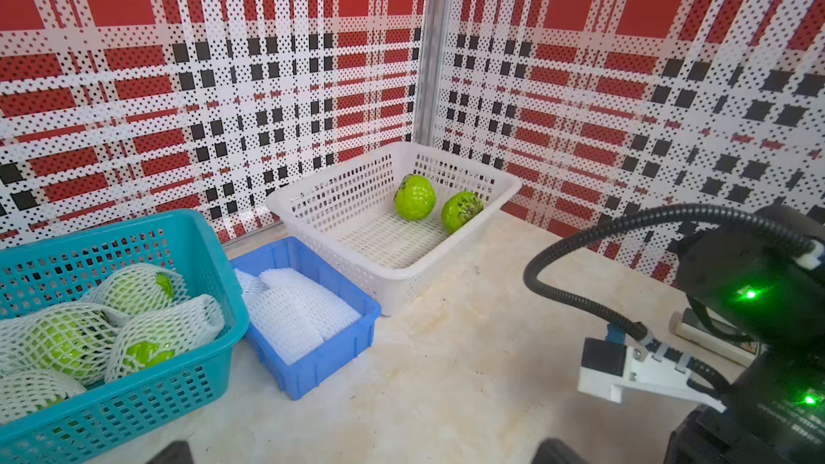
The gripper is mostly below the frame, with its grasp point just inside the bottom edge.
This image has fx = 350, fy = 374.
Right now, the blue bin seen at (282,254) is 43.7 centimeters from the gripper tips.
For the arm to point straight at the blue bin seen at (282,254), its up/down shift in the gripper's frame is 13.6 centimeters down.
